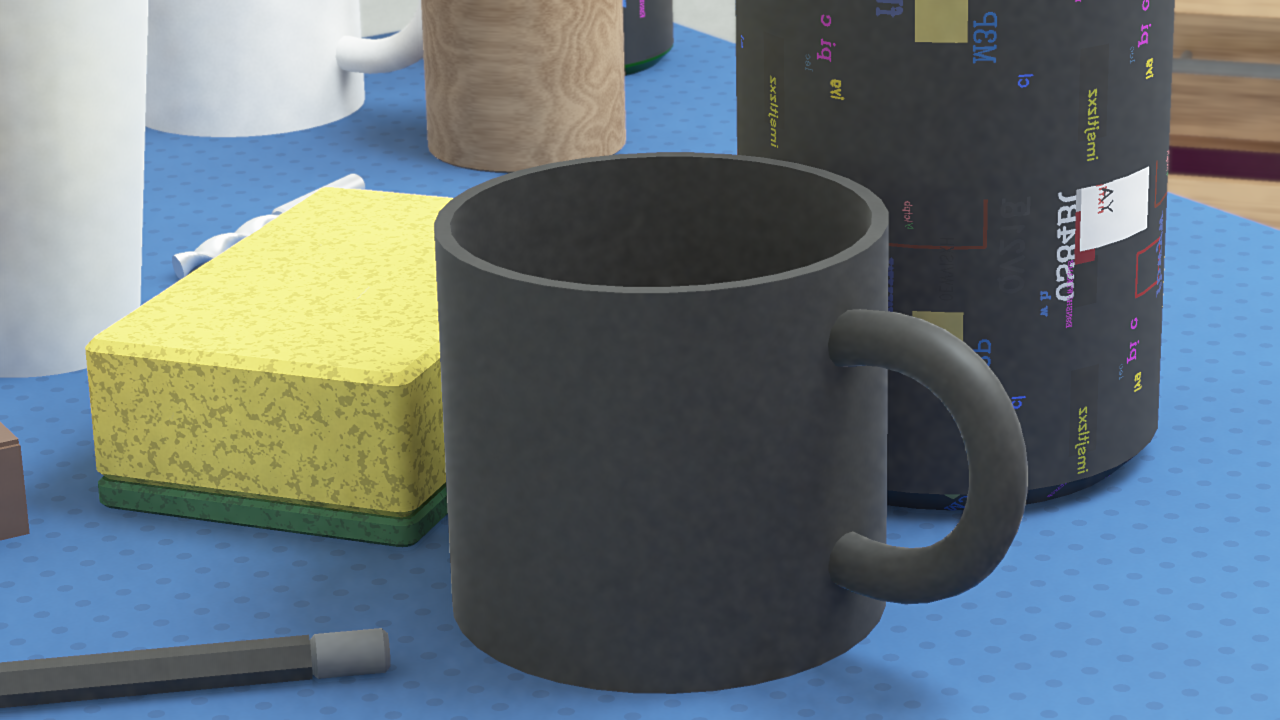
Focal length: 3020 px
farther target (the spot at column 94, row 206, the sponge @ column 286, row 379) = the spot at column 94, row 206
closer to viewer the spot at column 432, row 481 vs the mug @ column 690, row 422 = the mug @ column 690, row 422
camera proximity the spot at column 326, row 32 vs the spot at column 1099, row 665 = the spot at column 1099, row 665
